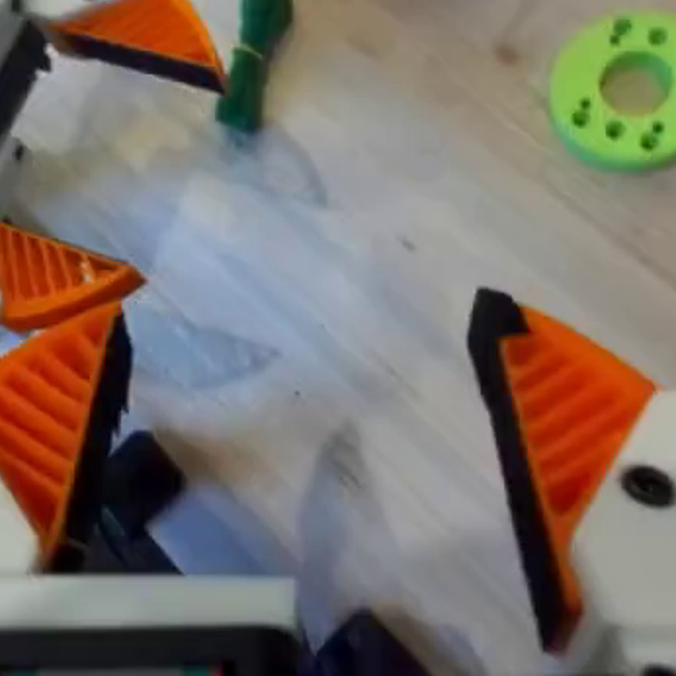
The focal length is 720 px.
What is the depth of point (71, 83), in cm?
56.0
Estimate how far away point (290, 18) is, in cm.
50.9
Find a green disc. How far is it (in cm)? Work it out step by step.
Location: (643, 40)
Opposite edges: (635, 12), (635, 169)
Size in pixels = 169 − 12 = 157 px
True size ≈ 9.5 cm
Distance = focal length × true size ÷ size in pixels = 720 × 9.5 ÷ 157 = 43.6 cm
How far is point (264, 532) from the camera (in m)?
0.436
